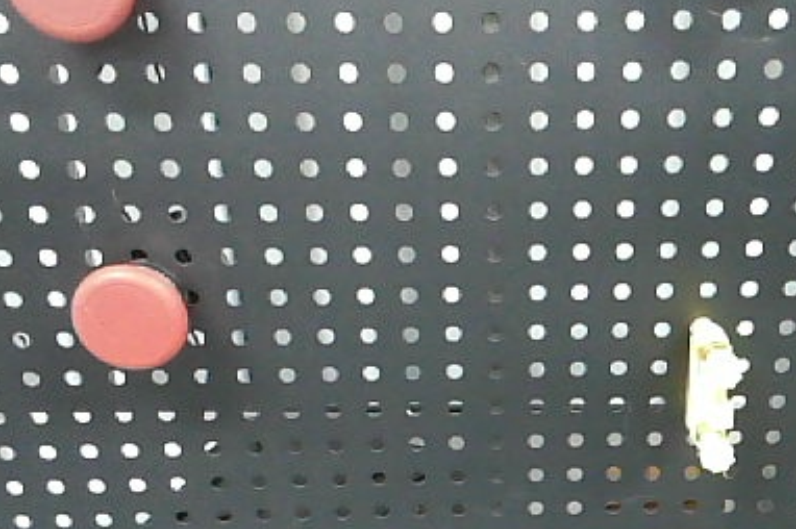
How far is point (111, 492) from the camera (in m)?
0.412
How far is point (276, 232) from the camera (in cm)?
36.4
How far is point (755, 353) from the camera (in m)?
0.392
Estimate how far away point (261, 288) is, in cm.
37.1
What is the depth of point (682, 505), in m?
0.420
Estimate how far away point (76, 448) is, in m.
0.403
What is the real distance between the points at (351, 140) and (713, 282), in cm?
13.9
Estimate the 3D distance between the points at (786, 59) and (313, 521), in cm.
25.0
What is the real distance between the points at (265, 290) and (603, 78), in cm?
14.1
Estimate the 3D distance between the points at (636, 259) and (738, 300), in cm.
4.2
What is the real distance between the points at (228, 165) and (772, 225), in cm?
19.3
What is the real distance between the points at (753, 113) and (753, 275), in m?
0.059
